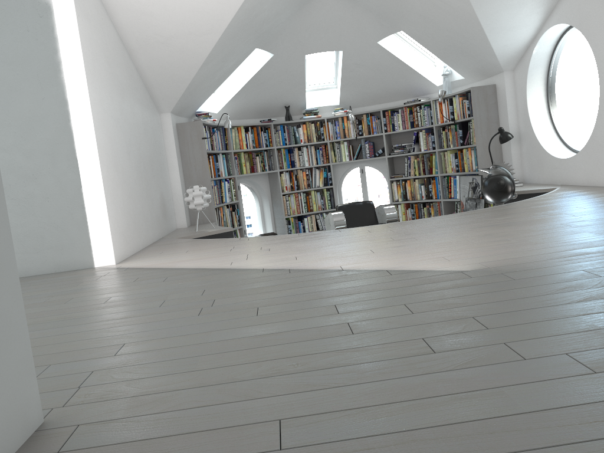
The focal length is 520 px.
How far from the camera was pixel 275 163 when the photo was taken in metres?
8.54

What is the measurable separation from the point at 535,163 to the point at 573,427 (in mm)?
6110

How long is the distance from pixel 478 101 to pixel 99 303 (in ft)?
19.3

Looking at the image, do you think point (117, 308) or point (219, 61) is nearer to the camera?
point (117, 308)

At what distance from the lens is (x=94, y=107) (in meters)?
4.11

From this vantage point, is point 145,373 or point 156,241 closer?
point 145,373

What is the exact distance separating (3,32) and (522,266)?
3967 millimetres

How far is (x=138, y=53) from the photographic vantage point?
215 inches

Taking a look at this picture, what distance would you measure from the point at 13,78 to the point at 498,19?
4.83 metres

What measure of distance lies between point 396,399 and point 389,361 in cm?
23

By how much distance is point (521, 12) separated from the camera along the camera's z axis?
5.69 m

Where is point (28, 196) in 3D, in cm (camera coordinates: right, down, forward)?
(-212, -11, 406)

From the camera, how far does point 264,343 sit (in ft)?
5.78

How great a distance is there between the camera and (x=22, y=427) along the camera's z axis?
126 cm

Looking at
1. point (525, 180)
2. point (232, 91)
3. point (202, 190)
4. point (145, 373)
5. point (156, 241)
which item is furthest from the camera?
point (232, 91)

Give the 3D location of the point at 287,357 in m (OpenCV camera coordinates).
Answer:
(-0.04, 0.45, 1.61)

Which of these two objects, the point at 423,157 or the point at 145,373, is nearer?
the point at 145,373

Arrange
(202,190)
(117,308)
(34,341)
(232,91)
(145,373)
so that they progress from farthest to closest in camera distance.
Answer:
(232,91)
(202,190)
(117,308)
(34,341)
(145,373)

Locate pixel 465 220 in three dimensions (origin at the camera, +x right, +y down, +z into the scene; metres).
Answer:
(1.27, 0.08, 4.08)

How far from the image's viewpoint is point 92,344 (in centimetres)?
201

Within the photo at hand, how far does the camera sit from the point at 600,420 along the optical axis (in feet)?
3.40

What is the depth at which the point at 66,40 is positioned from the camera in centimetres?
399

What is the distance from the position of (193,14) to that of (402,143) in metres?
4.69
